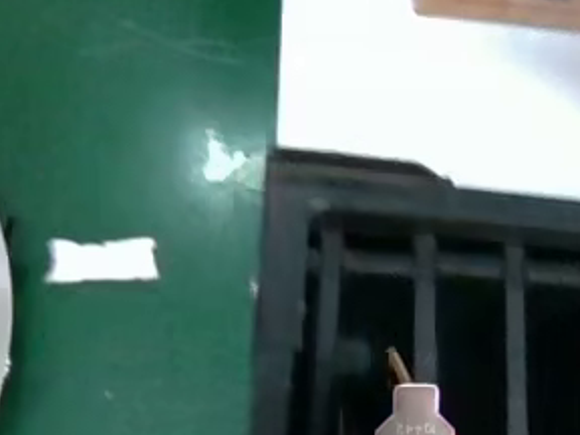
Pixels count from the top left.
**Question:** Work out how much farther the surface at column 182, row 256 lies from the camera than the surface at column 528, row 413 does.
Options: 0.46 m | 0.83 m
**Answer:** 0.83 m

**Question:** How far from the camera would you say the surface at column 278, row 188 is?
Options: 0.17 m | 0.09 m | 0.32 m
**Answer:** 0.32 m

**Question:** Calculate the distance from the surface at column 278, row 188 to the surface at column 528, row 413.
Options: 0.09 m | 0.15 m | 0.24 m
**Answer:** 0.15 m

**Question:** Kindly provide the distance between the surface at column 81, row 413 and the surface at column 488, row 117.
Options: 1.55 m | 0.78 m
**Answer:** 0.78 m

